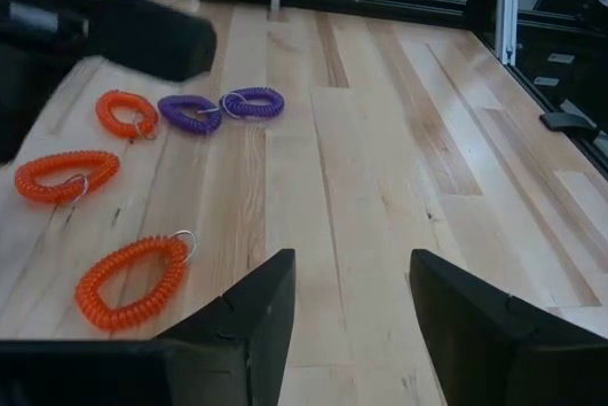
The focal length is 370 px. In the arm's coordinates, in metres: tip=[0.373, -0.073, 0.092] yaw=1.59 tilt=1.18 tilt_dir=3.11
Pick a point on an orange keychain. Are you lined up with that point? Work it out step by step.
Orange keychain: pixel (115, 100)
Where the gripper would land if lowered straight down: (319, 403)
Offset right in the image ≈ -0.179 m
Offset up in the image ≈ 0.219 m
Image right, in the arm's axes = (cos(yaw), sin(yaw)) = (cos(1.59), sin(1.59)) = (-0.019, 1.000)
Image up, in the arm's axes = (-sin(yaw), cos(yaw)) = (-1.000, -0.019)
Move = offset right × image right + offset up × image up = -0.179 × (-0.019, 1.000) + 0.219 × (-1.000, -0.019) = (-0.216, -0.183) m
Target = tip + move = (0.373, -0.073) + (-0.216, -0.183) = (0.157, -0.256) m
Distance to move = √((-0.216)² + (-0.183)²) = 0.283 m
Lined up (within 0.02 m)? 0.283 ≥ 0.02, so no
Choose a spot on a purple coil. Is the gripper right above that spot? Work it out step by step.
Purple coil: pixel (178, 102)
Where the gripper would land if lowered straight down: (319, 403)
Offset right in the image ≈ -0.130 m
Offset up in the image ≈ 0.230 m
Image right, in the arm's axes = (cos(yaw), sin(yaw)) = (cos(1.59), sin(1.59)) = (-0.019, 1.000)
Image up, in the arm's axes = (-sin(yaw), cos(yaw)) = (-1.000, -0.019)
Move = offset right × image right + offset up × image up = -0.130 × (-0.019, 1.000) + 0.230 × (-1.000, -0.019) = (-0.228, -0.134) m
Target = tip + move = (0.373, -0.073) + (-0.228, -0.134) = (0.145, -0.207) m
Distance to move = √((-0.228)² + (-0.134)²) = 0.264 m
Lined up (within 0.02 m)? 0.264 ≥ 0.02, so no
